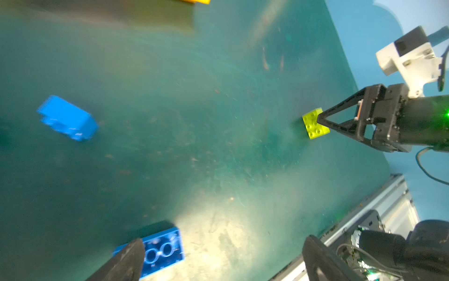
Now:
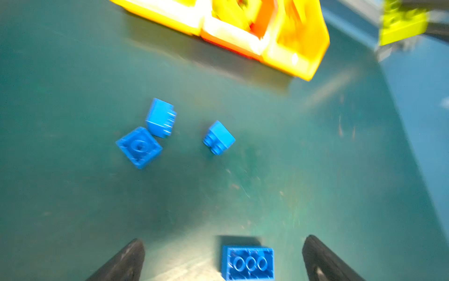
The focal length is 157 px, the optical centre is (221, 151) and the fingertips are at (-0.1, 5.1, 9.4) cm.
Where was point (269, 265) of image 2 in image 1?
[175, 248]
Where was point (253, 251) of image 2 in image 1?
[156, 240]
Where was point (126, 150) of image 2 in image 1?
out of view
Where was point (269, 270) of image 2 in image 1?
[177, 253]
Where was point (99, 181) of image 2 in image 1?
out of view
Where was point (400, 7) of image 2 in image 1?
out of view
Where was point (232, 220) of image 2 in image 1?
[128, 214]
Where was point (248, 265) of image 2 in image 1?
[148, 258]
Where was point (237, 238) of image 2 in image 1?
[142, 230]
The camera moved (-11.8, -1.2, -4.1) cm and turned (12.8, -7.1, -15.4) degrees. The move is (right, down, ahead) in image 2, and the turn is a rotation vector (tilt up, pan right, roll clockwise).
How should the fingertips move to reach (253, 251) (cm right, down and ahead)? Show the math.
In image 1: (156, 240)
Lens distortion: small
Corrected for the turn = (156, 240) rotated by (-12.8, 7.1, 15.4) degrees = (142, 265)
Parallax in x = 142 − 253 = -111 px
Pixels from centre = 142 − 221 = -79 px
Depth = (focal length × move right − pixels from centre × move ahead) ÷ parallax = (157 × (-11.8) − (-79) × (-4.1)) ÷ (-111) = (-1852.6 − 323.9) ÷ (-111) = -2176.5 ÷ (-111) = 19.6 cm
Right of the camera ≈ 4.0 cm
Down from the camera ≈ 11.6 cm
From the fingertips = (right, down, depth) − fingertips = (4.0, 11.6, 19.6) − (-0.1, 5.1, 9.4) = (4.1, 6.5, 10.2) cm
Between the fingers? no
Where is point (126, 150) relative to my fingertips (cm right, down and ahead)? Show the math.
In image 1: out of view, so can't triangulate
Depth by eye ≈ 17.3 cm
Right of the camera = (x − centre x) × depth ÷ focal length = (126 − 221) × 17.3 ÷ 157 = -10.5 cm
Down from the camera = (y − centre y) × depth ÷ focal length = (150 − 151) × 17.3 ÷ 157 = -0.1 cm
From the fingertips = (right, down, depth) − fingertips = (-10.5, -0.1, 17.3) − (-0.1, 5.1, 9.4) = (-10.4, -5.2, 7.9) cm
Between the fingers? no
